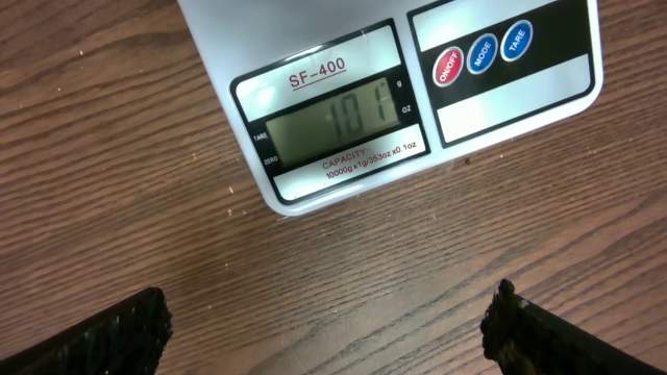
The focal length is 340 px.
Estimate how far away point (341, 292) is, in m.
0.17
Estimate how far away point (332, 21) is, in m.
0.13
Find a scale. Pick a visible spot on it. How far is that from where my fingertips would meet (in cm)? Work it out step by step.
Where the fingertips would meet: at (332, 308), depth ≈ 9.5 cm
Scale: at (303, 32), depth ≈ 12.8 cm
Forward = object depth − fingertip depth = 12.8 − 9.5 = 3.3 cm
Right of the fingertips ≈ -1.1 cm
Down from the fingertips ≈ -9.3 cm
Distance = √(forward² + right² + down²) = √(3.3² + (-1.1)² + (-9.3)²) = 9.9 cm
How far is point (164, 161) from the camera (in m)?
0.16
